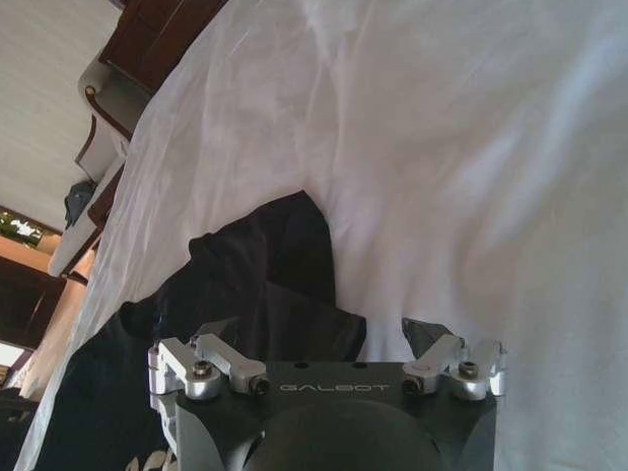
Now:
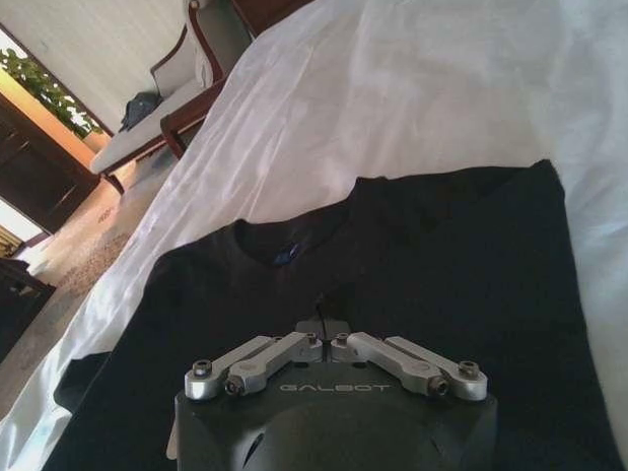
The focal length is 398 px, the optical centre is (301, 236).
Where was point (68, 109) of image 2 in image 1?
[12, 223]
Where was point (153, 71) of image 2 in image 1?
[79, 161]
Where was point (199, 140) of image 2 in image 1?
[109, 227]
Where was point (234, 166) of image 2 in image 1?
[129, 248]
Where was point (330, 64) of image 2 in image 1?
[186, 128]
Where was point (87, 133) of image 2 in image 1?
[39, 239]
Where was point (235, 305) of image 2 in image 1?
[125, 383]
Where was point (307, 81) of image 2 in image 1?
[171, 150]
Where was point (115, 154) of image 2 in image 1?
[69, 251]
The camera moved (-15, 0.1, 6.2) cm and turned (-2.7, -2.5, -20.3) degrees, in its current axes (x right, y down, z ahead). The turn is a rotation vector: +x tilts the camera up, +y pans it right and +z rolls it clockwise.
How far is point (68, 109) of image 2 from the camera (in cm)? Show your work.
In image 1: (12, 223)
Lens distortion: small
Without the rotation = (12, 223) rotated by (2.7, 2.5, 20.3) degrees = (60, 111)
Shift in x = 60 - 68 = -8 px, too small to triangulate
Estimated depth ≈ 489.7 cm
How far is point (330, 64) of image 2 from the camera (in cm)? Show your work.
In image 1: (186, 128)
Lens distortion: small
Without the rotation = (186, 128) rotated by (2.7, 2.5, 20.3) degrees = (251, 78)
Shift in x = 251 - 330 = -79 px
Pixels from centre = 251 - 301 = -50 px
Depth = (focal length × move right - pixels from centre × move ahead) / shift = (398 × (-15) - (-50) × 6.2) / (-79) = (-5970 - (-310)) / (-79) = -5660 / (-79) = 71.6 cm
